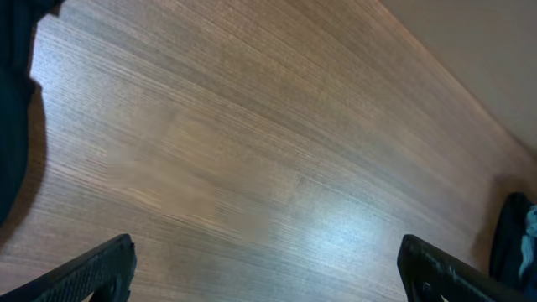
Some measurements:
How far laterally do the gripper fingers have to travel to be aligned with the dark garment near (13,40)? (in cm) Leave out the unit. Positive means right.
-19.9

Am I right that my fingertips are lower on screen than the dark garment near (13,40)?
yes

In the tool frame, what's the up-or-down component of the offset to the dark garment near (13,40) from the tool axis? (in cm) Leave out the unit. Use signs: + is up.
5.7

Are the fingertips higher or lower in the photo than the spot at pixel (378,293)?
higher

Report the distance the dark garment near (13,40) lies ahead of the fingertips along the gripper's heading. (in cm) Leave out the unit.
15.7

